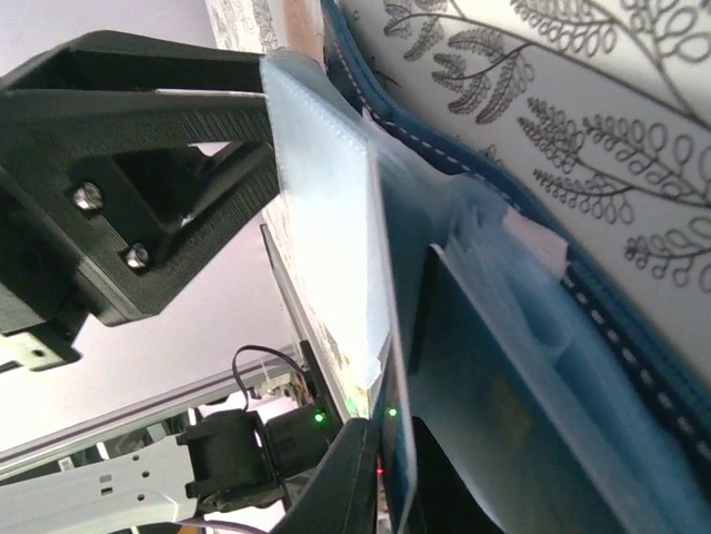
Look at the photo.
Between the teal card @ <499, 423> and the frosted sleeve leaf @ <327, 223>, the one closer to the camera is the teal card.
Between the point at <698, 254> and the point at <444, 300>, the one closer to the camera is the point at <698, 254>.
Between the point at <20, 82> and the point at <551, 206>, the one closer to the camera is the point at <551, 206>.
Between the point at <222, 422> and the point at <80, 402>, the one closer to the camera is the point at <222, 422>.
The estimated depth of the point at <206, 394> from the camera is 84.4 cm.
